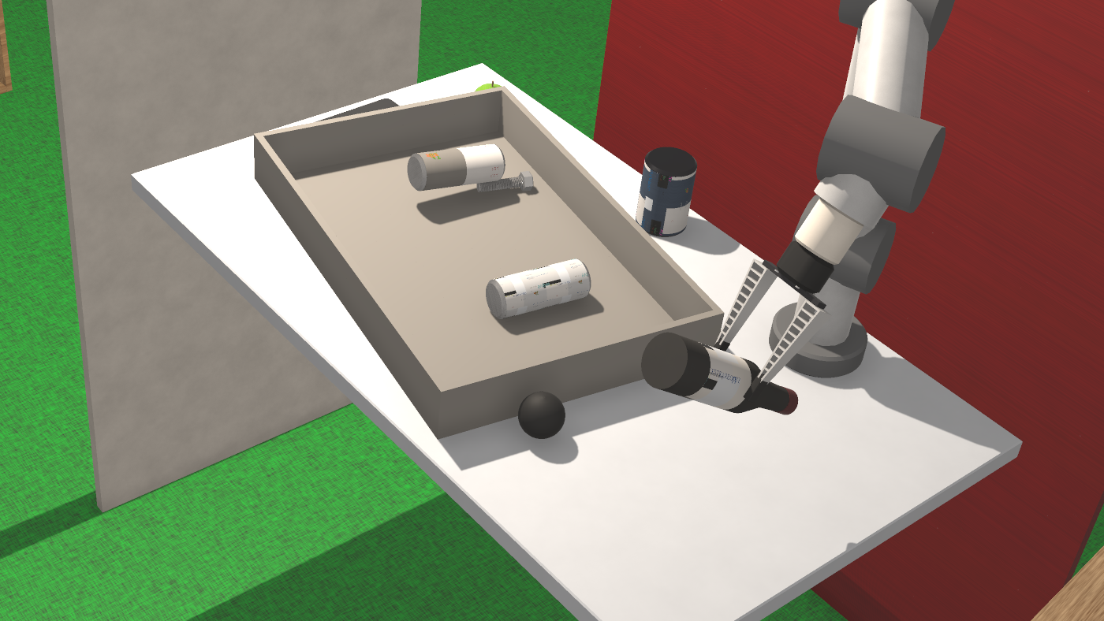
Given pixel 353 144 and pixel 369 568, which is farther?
pixel 369 568

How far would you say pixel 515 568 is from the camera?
2.89m

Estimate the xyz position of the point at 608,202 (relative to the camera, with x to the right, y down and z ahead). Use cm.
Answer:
(7.8, -14.8, 223.3)

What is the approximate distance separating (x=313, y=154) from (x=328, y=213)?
0.390 feet

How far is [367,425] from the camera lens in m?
3.15

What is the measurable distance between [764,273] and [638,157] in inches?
46.18

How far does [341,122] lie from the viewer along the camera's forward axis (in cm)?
232.8

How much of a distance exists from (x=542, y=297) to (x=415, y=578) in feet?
3.02

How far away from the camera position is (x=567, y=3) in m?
4.65

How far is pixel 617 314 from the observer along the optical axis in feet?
7.05

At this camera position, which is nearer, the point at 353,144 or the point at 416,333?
the point at 416,333

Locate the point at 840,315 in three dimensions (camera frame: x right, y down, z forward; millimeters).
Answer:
(366, 7, 2059)

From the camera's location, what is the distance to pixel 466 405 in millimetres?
1916

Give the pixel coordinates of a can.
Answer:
(538, 288)

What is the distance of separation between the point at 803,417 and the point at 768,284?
0.32m

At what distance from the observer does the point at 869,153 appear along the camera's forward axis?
1.65 metres

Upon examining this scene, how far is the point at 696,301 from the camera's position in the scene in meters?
2.09

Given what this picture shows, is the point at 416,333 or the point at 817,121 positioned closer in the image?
the point at 416,333
